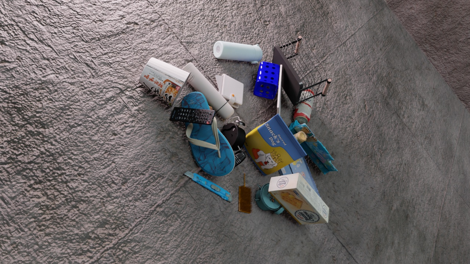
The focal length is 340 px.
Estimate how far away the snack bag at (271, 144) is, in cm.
109.7
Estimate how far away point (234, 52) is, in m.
1.274
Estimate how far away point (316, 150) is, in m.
1.239
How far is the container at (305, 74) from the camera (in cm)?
133.1
